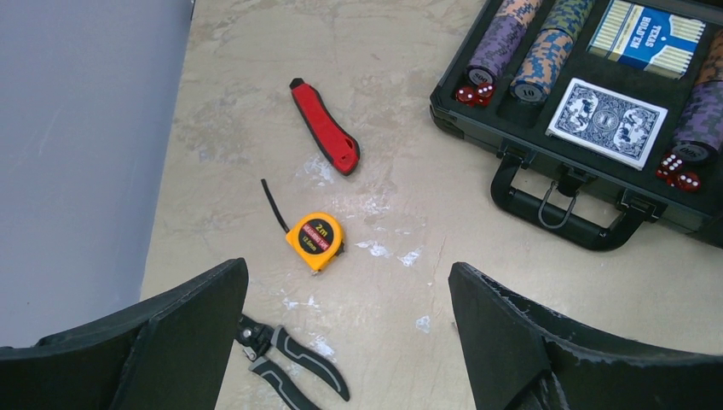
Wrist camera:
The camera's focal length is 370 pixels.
Between the red-handled knife seen at [326, 139] and the blue-backed card deck seen at [608, 121], which is nearer the lens?
The blue-backed card deck.
Between the point at [184, 352] and the yellow tape measure seen at [315, 241], which is nearer the lens?
The point at [184, 352].
How far is the point at [285, 164] away from the yellow tape measure seen at [315, 241], in millimeters?
About 116 millimetres.
